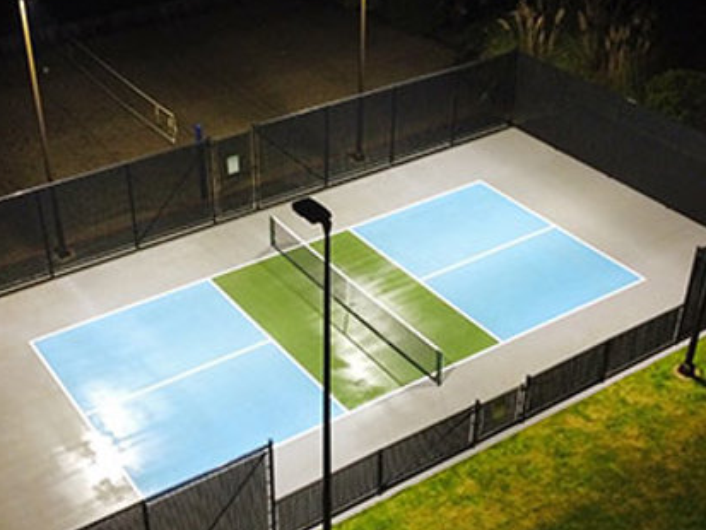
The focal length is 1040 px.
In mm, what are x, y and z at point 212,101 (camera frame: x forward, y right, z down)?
(28355, -3824, -4450)

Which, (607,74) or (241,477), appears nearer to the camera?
(241,477)

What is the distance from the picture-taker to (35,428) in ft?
56.7

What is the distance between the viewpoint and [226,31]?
32.6 m

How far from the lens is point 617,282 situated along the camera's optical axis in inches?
829

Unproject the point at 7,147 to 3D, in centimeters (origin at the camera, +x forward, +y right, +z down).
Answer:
(2607, -873, -296)

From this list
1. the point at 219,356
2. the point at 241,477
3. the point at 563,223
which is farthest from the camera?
the point at 563,223

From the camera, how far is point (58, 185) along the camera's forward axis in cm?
2022

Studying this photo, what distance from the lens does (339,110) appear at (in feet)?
76.5

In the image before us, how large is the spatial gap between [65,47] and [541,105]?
14.7m

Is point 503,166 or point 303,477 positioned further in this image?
point 503,166

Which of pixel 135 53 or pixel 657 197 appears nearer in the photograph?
pixel 657 197

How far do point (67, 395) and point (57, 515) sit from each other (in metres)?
2.76

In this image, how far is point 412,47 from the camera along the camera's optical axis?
31.5m

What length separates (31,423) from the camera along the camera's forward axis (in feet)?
57.0

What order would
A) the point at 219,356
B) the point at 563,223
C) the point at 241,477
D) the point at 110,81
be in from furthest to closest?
the point at 110,81 > the point at 563,223 > the point at 219,356 > the point at 241,477

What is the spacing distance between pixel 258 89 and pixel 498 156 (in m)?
7.52

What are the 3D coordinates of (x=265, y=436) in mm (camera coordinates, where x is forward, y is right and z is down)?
(17220, -1447, 2848)

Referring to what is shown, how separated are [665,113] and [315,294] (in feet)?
33.5

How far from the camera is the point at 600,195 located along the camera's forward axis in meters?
23.8

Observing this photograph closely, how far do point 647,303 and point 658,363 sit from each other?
1.85 meters

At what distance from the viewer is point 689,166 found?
22390mm

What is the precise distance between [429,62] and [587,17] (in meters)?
4.62
